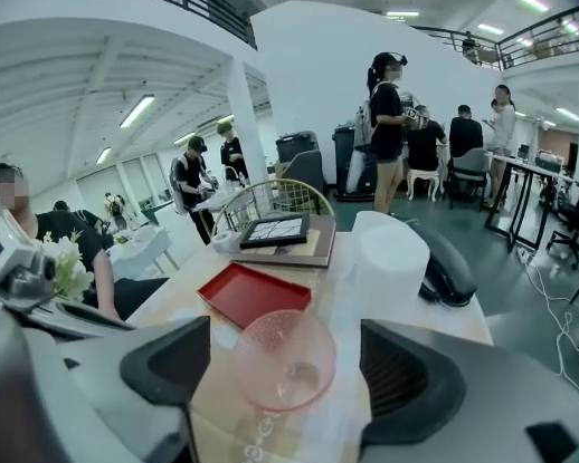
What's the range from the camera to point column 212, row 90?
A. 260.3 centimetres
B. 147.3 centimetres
A
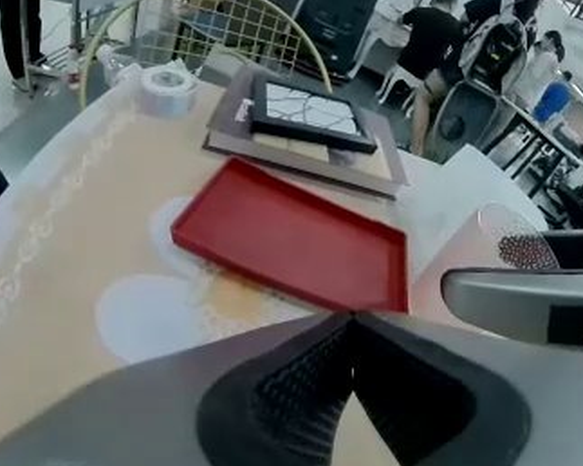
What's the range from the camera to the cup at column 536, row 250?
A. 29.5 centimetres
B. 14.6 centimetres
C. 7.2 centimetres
B
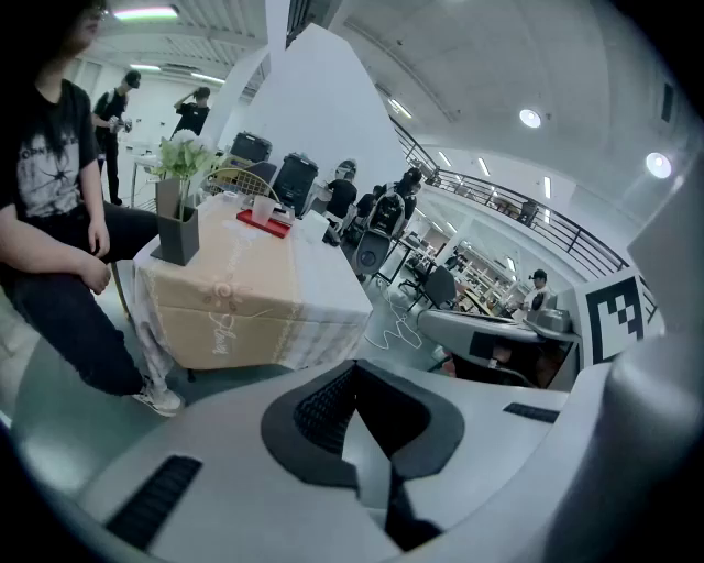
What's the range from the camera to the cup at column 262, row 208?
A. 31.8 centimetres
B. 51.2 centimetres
B
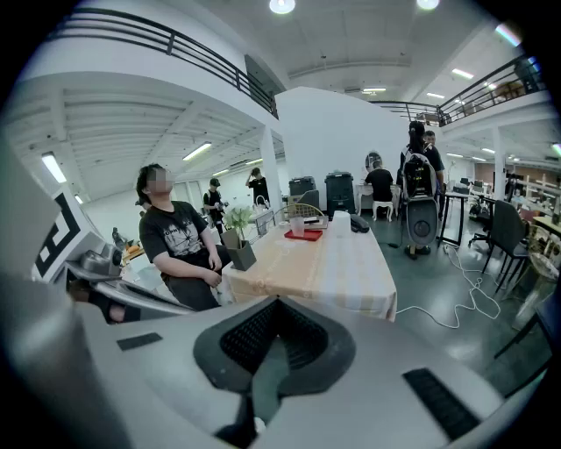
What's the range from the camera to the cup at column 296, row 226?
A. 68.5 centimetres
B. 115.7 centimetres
A
